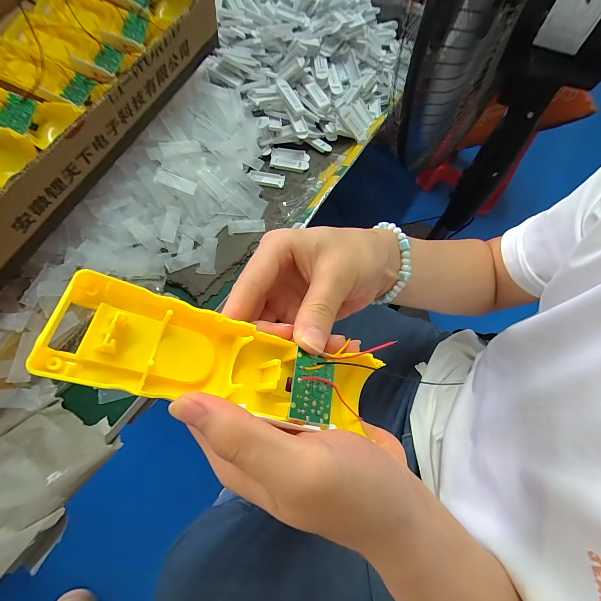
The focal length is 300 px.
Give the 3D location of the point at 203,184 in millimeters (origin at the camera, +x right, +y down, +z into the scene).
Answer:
(-124, -147, 380)

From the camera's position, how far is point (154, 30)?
1.133 ft

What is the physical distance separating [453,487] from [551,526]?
3.88 inches

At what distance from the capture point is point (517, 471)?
9.94 inches

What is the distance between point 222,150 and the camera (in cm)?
39.9

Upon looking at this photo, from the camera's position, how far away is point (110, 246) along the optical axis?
33.9 centimetres

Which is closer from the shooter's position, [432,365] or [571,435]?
[571,435]

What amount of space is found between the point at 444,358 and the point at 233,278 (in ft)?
1.008

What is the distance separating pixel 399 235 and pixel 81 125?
0.298 m

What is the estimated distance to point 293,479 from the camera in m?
0.108

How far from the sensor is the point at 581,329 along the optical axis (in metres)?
0.222

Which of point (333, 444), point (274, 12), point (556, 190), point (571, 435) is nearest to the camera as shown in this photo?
point (333, 444)

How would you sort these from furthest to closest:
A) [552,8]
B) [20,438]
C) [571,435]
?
1. [552,8]
2. [20,438]
3. [571,435]

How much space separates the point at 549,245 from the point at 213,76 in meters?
0.465

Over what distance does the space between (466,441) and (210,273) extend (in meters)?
0.338

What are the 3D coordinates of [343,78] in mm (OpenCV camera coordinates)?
(71, -362, 489)

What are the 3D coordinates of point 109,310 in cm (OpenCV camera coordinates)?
(-8.0, 0.4, 12.6)

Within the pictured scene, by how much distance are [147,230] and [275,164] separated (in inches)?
8.17

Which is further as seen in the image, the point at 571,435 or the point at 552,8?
the point at 552,8

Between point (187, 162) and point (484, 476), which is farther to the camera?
point (187, 162)

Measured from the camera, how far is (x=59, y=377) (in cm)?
10.5

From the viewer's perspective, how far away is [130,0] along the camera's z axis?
0.345m

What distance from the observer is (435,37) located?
1.041 feet
